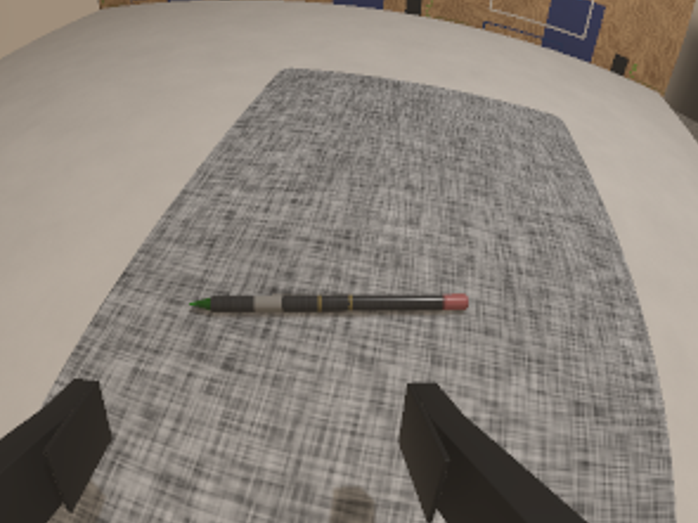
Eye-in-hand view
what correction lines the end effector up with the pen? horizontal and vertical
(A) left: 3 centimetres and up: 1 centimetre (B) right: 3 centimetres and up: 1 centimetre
B
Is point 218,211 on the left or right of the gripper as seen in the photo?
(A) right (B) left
B
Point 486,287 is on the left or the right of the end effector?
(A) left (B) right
B
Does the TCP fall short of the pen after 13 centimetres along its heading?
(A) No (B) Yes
A
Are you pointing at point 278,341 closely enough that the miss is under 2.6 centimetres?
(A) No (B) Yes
B
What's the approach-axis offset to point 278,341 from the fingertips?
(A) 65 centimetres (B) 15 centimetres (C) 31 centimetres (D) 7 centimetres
D
